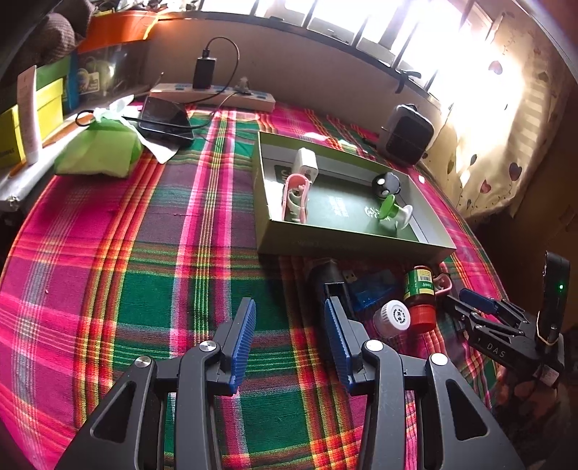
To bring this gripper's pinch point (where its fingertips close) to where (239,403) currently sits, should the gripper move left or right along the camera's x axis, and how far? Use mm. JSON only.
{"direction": "left", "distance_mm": 27}

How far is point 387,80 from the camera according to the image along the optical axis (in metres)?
0.460

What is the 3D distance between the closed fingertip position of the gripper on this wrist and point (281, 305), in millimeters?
20

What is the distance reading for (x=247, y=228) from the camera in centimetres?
18.1

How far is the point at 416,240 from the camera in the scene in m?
0.259

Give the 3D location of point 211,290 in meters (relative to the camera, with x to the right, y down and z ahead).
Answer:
(-0.051, 0.029, 0.138)

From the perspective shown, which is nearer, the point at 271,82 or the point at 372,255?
the point at 372,255

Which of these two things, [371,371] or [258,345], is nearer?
[371,371]

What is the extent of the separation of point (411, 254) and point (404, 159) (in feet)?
1.105

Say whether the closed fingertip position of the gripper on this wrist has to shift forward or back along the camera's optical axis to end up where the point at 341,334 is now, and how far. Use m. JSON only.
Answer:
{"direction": "back", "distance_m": 0.045}

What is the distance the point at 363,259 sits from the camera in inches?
7.73

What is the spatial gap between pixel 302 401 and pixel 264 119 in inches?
16.00

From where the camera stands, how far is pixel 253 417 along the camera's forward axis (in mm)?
97

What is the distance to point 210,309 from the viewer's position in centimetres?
13.0

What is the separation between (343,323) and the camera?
92mm

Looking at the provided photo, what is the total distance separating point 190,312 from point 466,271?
373 mm

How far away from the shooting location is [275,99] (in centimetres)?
49.3

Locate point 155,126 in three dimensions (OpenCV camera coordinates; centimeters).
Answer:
(-15.1, -13.6, 19.4)

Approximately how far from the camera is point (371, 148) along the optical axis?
0.450 meters

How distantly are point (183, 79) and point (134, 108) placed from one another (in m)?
0.333

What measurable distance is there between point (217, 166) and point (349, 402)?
246 mm

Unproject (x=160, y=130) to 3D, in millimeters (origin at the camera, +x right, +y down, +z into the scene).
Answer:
(-143, -129, 195)

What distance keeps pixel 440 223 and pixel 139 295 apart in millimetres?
334

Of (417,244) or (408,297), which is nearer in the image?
(408,297)

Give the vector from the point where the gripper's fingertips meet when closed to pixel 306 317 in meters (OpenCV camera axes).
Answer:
(0.012, 0.014, 0.018)

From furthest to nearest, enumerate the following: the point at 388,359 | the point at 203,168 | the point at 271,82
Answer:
1. the point at 271,82
2. the point at 203,168
3. the point at 388,359

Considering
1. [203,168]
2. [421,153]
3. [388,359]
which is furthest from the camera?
[421,153]
